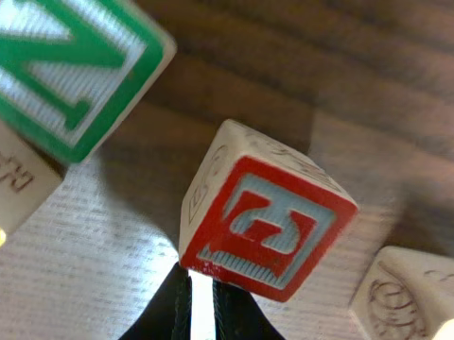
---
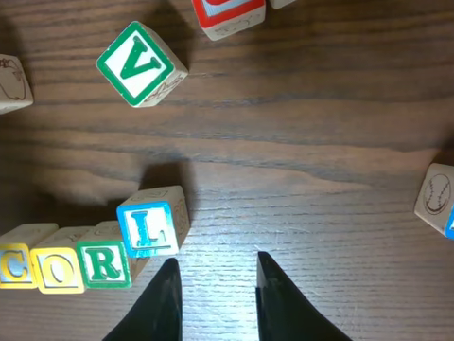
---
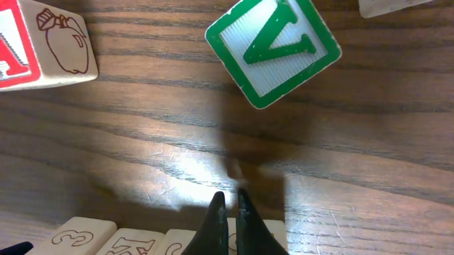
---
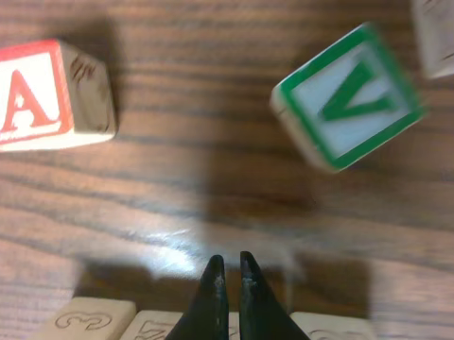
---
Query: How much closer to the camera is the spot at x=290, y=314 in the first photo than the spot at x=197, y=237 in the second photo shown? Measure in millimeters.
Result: 76 mm.
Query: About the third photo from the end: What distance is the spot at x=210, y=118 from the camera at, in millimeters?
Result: 175 mm.
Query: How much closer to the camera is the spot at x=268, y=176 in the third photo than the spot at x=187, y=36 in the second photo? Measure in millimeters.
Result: 59 mm.
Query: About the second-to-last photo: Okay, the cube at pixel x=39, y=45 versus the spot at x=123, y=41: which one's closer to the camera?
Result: The cube at pixel x=39, y=45.
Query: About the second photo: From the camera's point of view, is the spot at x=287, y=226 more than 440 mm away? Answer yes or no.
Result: No.
